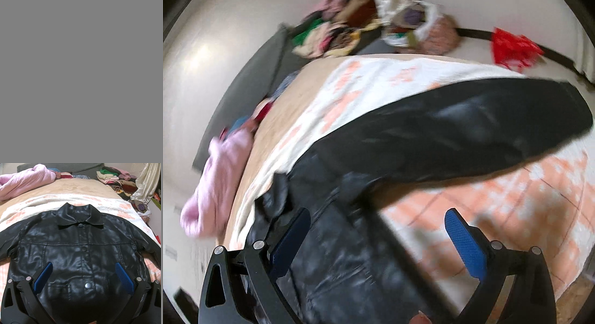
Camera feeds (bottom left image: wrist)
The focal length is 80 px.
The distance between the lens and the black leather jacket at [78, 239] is 0.244 m.
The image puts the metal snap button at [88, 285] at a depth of 0.163 m.
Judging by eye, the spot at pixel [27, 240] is 0.203 m from the camera.
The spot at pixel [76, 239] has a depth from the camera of 0.245 m.
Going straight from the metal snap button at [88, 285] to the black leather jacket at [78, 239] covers 0.141 m.
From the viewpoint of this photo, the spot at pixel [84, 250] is 0.224 m away.
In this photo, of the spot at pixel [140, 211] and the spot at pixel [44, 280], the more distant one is the spot at pixel [140, 211].
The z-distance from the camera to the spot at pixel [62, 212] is 0.286 m.
